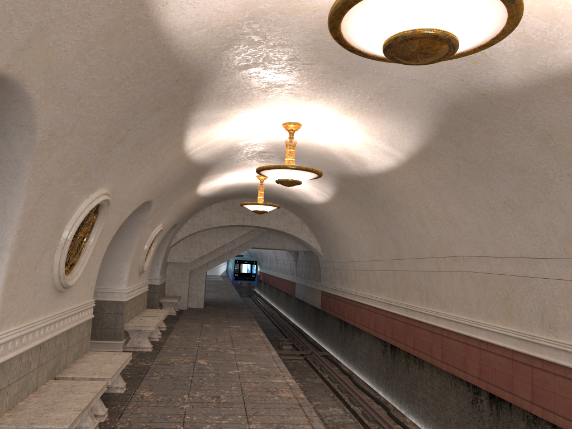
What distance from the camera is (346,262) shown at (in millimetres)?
14336

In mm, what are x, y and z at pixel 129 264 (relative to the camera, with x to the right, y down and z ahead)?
(-3124, 997, 9876)

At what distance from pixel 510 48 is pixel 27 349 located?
5.01 m

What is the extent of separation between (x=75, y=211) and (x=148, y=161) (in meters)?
1.52

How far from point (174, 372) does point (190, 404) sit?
6.07 ft

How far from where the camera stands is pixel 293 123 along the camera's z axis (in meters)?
7.37

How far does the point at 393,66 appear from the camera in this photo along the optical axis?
4990mm

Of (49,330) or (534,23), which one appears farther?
(49,330)

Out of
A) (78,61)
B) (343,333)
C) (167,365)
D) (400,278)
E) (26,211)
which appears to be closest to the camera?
(78,61)

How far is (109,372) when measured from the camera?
5883 millimetres

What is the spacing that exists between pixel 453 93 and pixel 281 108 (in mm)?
2434

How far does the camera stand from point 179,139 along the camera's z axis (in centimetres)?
655

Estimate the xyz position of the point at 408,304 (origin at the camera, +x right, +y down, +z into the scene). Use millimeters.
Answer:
(2428, 1794, 9853)

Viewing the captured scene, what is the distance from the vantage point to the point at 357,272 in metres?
13.3

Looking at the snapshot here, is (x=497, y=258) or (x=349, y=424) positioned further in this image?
(x=349, y=424)

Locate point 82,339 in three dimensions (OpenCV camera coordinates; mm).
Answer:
(-2752, 1695, 6695)

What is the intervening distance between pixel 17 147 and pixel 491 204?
207 inches

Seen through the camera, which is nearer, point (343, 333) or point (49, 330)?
point (49, 330)

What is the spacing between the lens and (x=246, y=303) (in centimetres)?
3458

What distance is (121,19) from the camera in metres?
3.09

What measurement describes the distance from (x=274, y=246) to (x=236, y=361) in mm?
10095

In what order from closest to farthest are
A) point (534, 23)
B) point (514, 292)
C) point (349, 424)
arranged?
point (534, 23), point (514, 292), point (349, 424)

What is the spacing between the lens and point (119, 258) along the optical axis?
984 centimetres
